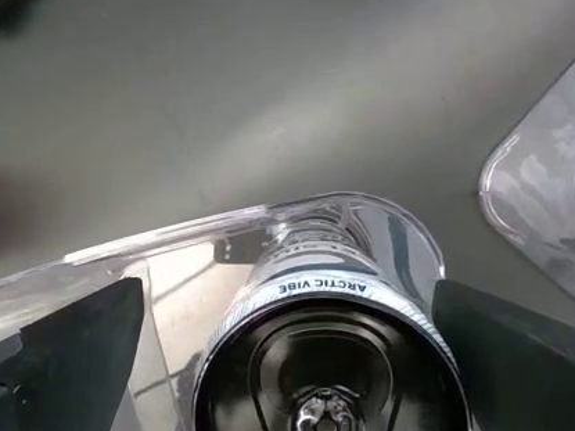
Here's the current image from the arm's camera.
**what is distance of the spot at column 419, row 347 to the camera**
~85 millimeters

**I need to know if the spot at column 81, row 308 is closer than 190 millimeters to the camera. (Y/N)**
Y

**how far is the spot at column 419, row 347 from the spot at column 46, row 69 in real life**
~252 millimeters

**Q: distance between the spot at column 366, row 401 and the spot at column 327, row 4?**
~215 millimeters

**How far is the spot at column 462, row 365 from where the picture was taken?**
~95 millimeters

